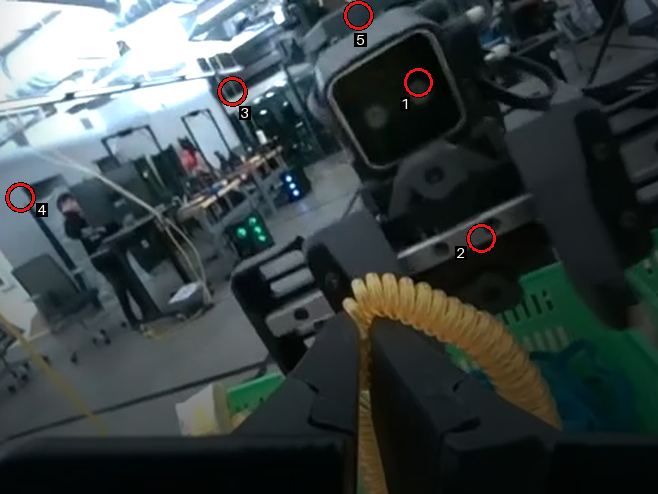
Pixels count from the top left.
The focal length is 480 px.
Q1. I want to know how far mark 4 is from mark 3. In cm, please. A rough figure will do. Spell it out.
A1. two hundred fifty-nine centimetres

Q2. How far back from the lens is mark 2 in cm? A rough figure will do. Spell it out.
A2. eighteen centimetres

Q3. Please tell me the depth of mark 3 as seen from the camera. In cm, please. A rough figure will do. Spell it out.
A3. five hundred sixty-eight centimetres

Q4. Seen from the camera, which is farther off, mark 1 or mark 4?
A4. mark 4

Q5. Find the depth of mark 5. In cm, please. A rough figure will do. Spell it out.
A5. twenty-three centimetres

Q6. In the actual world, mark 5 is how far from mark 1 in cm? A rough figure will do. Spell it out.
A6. seven centimetres

